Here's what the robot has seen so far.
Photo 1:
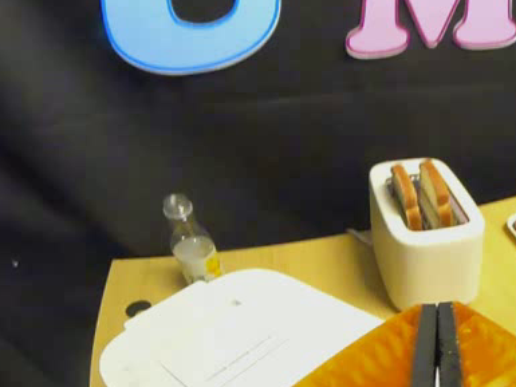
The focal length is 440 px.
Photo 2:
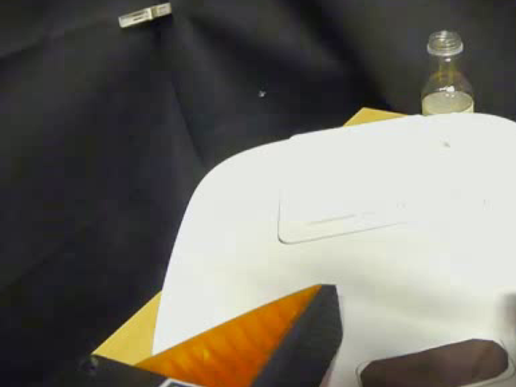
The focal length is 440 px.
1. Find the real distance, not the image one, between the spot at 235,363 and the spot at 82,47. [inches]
29.3 inches
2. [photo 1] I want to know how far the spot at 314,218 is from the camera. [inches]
31.6 inches
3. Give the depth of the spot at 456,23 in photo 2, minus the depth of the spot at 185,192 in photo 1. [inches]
-9.7 inches
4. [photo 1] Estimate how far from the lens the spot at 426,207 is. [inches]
19.9 inches
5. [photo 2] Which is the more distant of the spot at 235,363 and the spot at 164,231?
the spot at 164,231
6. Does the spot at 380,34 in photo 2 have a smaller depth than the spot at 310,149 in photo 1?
yes
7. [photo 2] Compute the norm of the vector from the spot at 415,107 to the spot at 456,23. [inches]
7.1 inches
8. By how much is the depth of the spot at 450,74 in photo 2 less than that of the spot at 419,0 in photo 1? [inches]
7.9 inches
